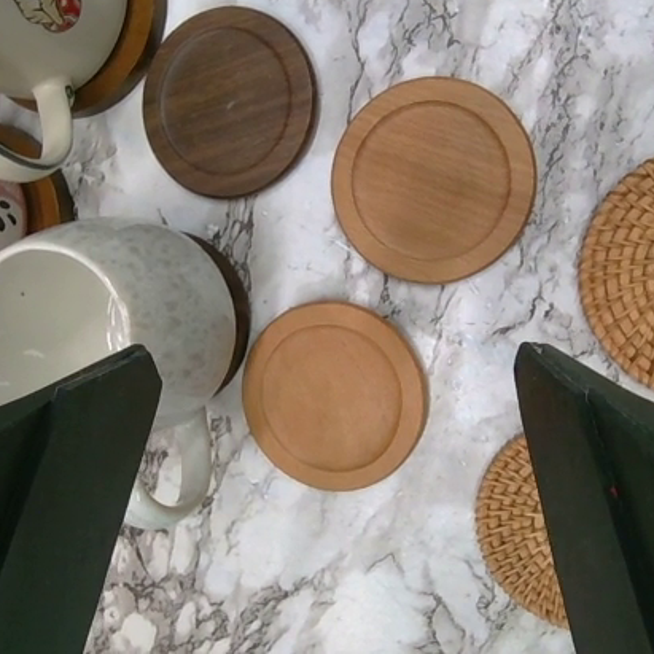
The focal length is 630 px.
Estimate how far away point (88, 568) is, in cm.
11.2
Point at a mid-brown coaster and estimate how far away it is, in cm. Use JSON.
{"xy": [433, 179], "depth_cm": 27.3}
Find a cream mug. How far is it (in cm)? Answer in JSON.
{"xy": [66, 320], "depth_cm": 28.4}
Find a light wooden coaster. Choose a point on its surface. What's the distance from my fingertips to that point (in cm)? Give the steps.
Where the fingertips would meet: pixel (335, 358), depth: about 14.9 cm
Light wooden coaster: pixel (333, 393), depth: about 29.2 cm
Ahead = object depth - fingertip depth = 29.2 - 14.9 = 14.3 cm
Right of the fingertips: about -0.8 cm
Down from the fingertips: about 3.4 cm
Total distance = sqrt(ahead^2 + right^2 + down^2) = sqrt(14.3^2 + (-0.8)^2 + 3.4^2) = 14.7 cm
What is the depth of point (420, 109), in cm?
27.3
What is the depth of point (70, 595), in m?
0.105
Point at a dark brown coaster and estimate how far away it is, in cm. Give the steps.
Location: (229, 101)
Edge pixels: (230, 7), (230, 198)
Span in the image = 198 - 7 = 191 px
Physical span: about 8.9 cm
Distance = focal length * physical span / span in the image = 630 * 8.9 / 191 = 29.4 cm
